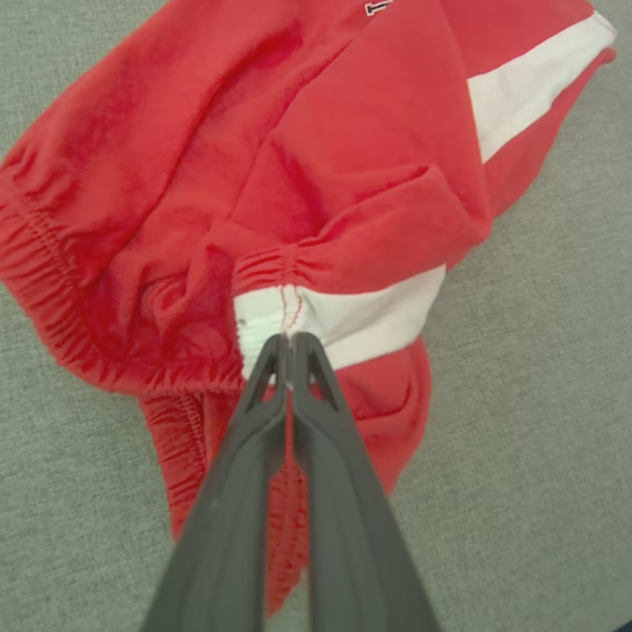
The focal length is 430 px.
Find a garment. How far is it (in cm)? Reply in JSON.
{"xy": [247, 191], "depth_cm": 15.7}
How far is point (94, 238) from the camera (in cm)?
14.0
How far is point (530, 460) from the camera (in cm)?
16.8
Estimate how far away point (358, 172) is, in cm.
14.9
